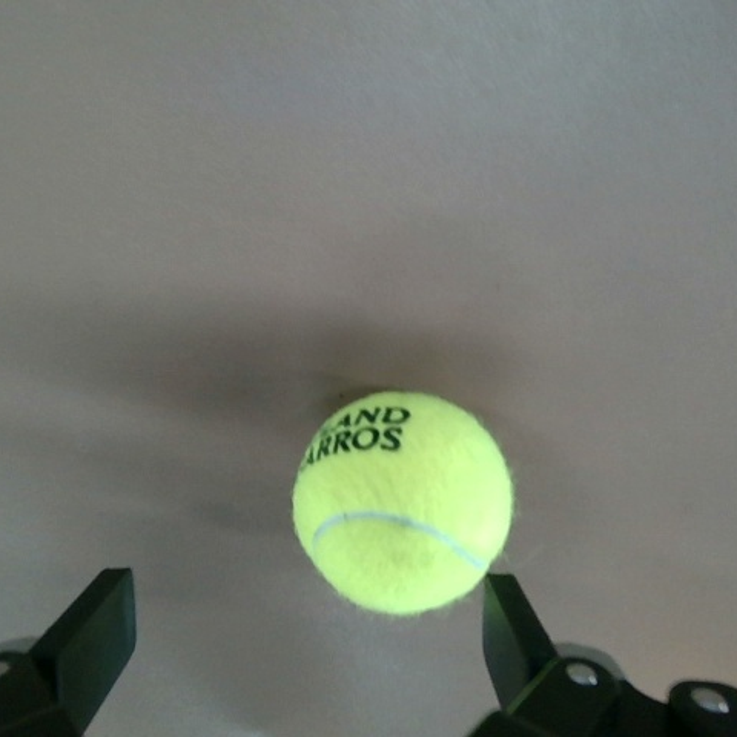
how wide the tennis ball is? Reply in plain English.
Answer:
Close to 6.3 centimeters.
